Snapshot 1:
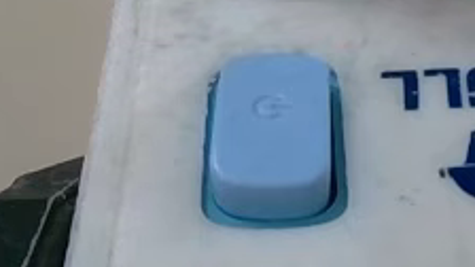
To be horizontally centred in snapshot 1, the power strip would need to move left.
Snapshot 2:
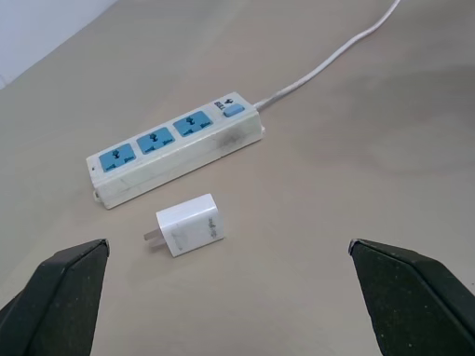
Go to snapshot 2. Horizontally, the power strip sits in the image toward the left.
